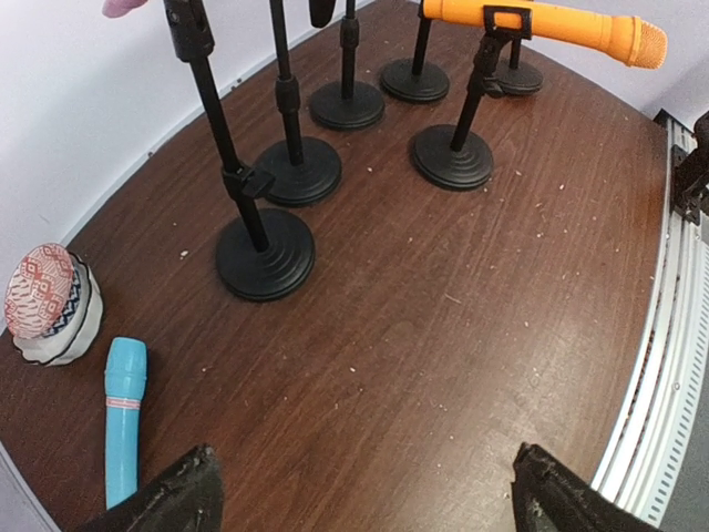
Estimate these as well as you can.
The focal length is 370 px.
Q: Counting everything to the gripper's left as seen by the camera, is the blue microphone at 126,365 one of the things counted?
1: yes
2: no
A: 1
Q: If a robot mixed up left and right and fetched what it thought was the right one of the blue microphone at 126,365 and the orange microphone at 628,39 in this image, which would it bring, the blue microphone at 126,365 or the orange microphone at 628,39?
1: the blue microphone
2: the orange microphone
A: 1
